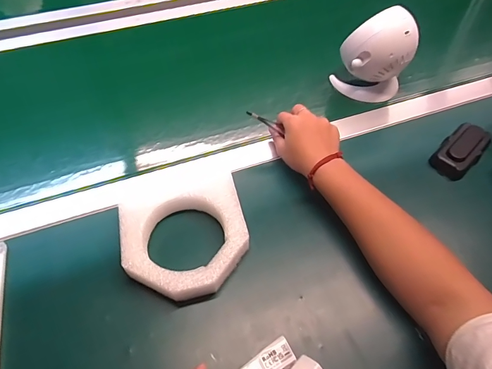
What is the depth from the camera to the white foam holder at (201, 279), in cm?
43.3
